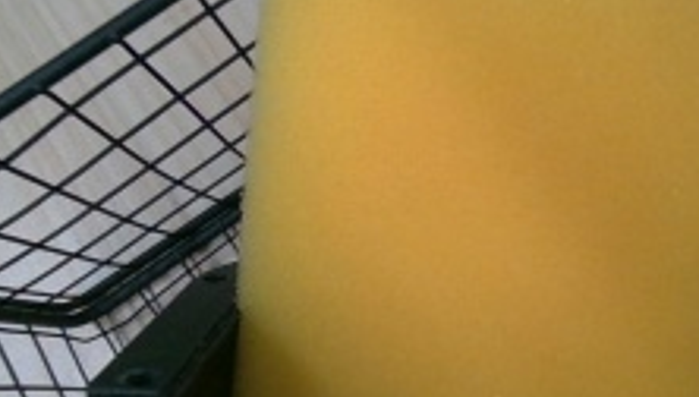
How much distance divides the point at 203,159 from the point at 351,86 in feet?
0.361

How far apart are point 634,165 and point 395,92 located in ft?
0.094

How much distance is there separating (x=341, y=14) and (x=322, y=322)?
0.036 meters

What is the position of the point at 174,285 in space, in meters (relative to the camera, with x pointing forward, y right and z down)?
(0.179, -0.043, 0.022)

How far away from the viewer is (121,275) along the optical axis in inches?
7.00

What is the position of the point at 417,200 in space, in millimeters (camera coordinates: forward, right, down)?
(78, 8, 0)

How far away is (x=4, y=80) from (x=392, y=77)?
0.153m

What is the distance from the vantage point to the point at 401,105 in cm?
7.9

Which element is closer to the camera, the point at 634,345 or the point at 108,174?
the point at 634,345

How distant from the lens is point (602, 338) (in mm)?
72

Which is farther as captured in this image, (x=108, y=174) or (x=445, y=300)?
(x=108, y=174)

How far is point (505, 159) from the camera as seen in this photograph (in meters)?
0.077

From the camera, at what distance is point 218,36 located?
0.635 ft

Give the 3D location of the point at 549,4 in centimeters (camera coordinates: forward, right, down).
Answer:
(7.8, 2.3, -2.2)

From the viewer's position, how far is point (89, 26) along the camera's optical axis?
7.81 inches

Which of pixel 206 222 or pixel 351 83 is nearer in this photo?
pixel 351 83

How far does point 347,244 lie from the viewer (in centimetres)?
7.9

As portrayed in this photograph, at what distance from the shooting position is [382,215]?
0.257 feet

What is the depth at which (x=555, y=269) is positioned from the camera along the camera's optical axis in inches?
2.92
